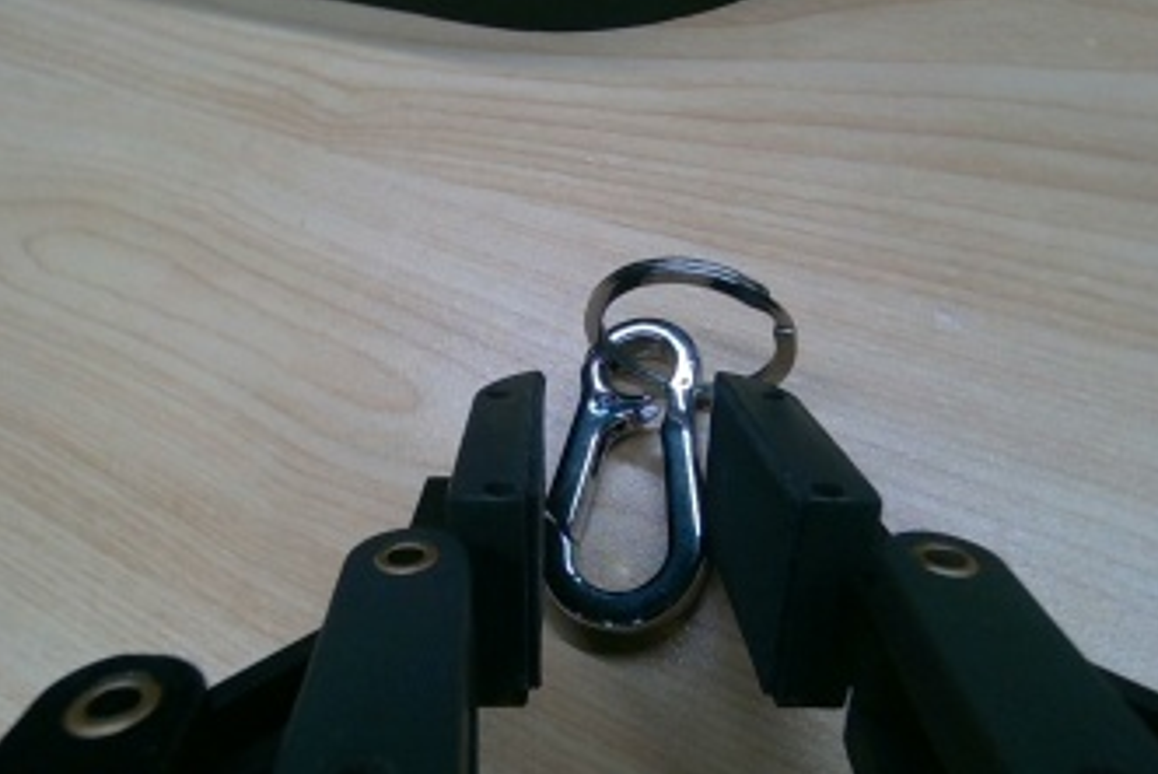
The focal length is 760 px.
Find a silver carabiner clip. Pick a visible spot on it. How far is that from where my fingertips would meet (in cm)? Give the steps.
Where the fingertips would meet: pixel (625, 457), depth ≈ 11.2 cm
Silver carabiner clip: pixel (613, 415), depth ≈ 9.9 cm
Forward = object depth - fingertip depth = 9.9 - 11.2 = -1.3 cm
Right of the fingertips ≈ -0.3 cm
Down from the fingertips ≈ -0.6 cm
Total distance = sqrt(forward^2 + right^2 + down^2) = sqrt((-1.3)^2 + (-0.3)^2 + (-0.6)^2) = 1.5 cm
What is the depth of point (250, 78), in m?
0.18
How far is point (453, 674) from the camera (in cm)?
5.6
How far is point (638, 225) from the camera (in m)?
0.14
